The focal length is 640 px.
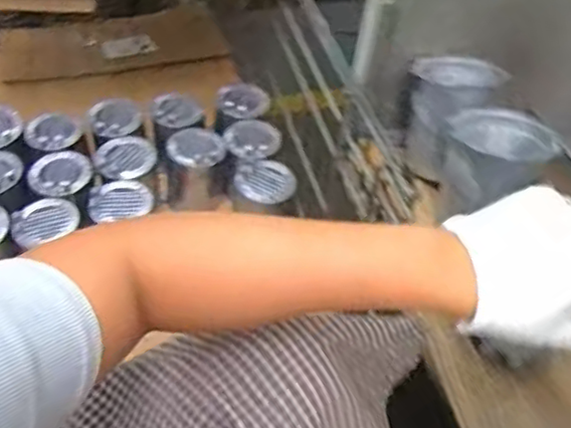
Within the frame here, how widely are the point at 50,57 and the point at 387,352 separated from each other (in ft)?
3.273

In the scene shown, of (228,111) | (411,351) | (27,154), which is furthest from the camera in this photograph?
(228,111)

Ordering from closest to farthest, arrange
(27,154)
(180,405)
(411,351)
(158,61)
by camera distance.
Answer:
(180,405) → (411,351) → (27,154) → (158,61)

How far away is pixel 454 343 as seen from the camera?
1.852 ft

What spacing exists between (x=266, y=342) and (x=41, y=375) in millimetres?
193

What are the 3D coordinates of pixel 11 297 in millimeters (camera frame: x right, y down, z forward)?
(-136, 42, 310)

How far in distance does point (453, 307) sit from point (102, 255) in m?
0.215

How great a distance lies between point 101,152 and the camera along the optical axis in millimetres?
941

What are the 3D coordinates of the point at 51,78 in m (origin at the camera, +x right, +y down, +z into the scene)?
(-0.464, -0.268, 1.232)

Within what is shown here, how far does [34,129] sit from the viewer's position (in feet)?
3.130

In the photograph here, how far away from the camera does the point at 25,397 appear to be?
0.283 m

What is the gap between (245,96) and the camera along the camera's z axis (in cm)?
104.3

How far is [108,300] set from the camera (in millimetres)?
370

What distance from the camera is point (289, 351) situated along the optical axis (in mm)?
454

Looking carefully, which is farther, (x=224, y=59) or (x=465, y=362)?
(x=224, y=59)

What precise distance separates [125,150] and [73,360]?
67.2 centimetres

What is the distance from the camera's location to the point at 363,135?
0.728 meters

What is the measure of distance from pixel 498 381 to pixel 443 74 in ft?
1.087

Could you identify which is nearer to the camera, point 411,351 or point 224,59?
point 411,351

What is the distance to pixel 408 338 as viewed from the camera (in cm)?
51.5

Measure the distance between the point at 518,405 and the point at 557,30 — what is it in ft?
1.360

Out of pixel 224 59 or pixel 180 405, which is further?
pixel 224 59

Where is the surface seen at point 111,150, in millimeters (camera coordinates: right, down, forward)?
(-264, -97, 949)
